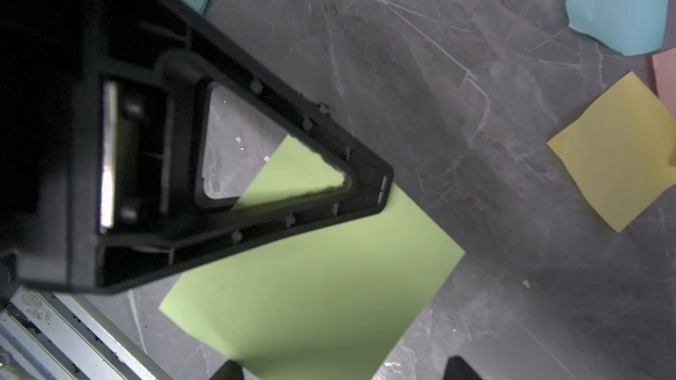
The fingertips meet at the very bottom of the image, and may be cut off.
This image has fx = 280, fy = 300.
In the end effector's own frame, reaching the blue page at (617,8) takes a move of 19.4 centimetres right, 12.4 centimetres up and 16.9 centimetres forward.
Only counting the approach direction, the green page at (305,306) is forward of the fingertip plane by 0.8 centimetres.
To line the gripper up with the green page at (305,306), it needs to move 1.0 centimetres left.
